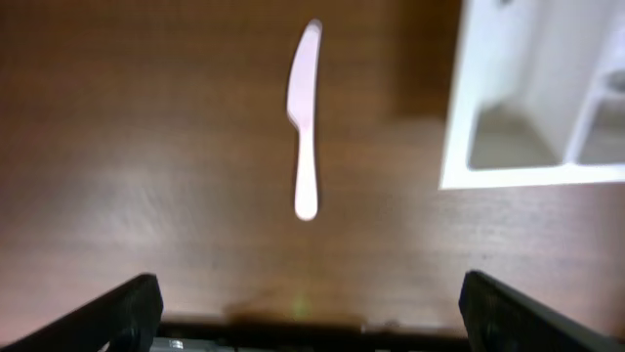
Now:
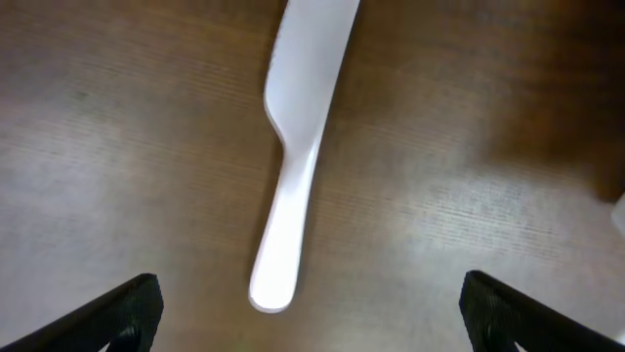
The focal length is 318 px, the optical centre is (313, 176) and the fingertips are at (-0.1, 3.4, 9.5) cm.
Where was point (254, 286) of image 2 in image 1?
[297, 204]
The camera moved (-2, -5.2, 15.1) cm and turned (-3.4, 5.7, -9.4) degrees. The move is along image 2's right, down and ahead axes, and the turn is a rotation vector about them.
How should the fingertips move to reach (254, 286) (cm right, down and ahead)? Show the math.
Match in image 1: (297, 204)
Lens distortion: small
Corrected for the turn = (297, 204) rotated by (3.4, -5.7, 9.4) degrees = (262, 180)
Disparity in y = 180 - 286 = -106 px
Pixels from centre = 180 - 176 = 4 px
Depth = (focal length * move down - pixels from centre * move ahead) / disparity = (318 * (-5.2) - 4 * 15.1) / (-106) = (-1653.6 - 60.4) / (-106) = -1714 / (-106) = 16.2 cm
Right of the camera = (x - centre x) * depth / focal length = (254 - 313) * 16.2 / 318 = -3.0 cm
Down from the camera = (y - centre y) * depth / focal length = (286 - 176) * 16.2 / 318 = 5.6 cm
Offset = (right, down, depth) - fingertips = (-3.0, 5.6, 16.2) - (-0.1, 3.4, 9.5) = (-2.9, 2.2, 6.7) cm
If I closed now, would that point be between the fingertips? no
